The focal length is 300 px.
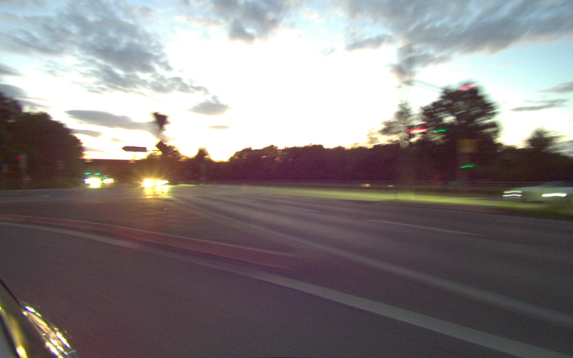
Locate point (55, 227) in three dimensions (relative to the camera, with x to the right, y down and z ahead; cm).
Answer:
(-666, 143, 877)

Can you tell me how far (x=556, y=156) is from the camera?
105ft

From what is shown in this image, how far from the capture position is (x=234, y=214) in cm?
1157

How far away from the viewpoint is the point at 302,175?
178 ft

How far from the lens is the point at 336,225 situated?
8404 mm

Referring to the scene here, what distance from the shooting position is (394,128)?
4127 centimetres

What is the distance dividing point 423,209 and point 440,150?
24.5m

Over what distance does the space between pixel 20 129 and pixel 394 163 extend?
63979 mm

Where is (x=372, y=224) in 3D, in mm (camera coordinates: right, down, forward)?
(2578, 1279, 8444)

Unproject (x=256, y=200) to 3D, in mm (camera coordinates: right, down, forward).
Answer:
(-1586, 1332, 18255)

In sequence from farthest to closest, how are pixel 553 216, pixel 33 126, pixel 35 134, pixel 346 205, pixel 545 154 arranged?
pixel 33 126 > pixel 35 134 > pixel 545 154 > pixel 346 205 > pixel 553 216

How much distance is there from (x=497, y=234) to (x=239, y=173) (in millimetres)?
70357

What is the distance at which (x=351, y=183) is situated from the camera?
1761 inches

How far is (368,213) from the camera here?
10788 millimetres

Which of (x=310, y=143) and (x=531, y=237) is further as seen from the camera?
(x=310, y=143)

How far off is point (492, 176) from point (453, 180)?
26.7 ft

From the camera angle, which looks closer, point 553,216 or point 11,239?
point 11,239

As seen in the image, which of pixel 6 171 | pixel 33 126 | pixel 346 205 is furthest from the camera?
pixel 33 126

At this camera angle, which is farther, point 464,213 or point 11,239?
point 464,213

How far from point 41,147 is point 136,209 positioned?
187 ft

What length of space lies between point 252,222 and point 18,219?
822 centimetres

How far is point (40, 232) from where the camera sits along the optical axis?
8.10 metres

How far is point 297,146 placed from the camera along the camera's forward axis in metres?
59.3
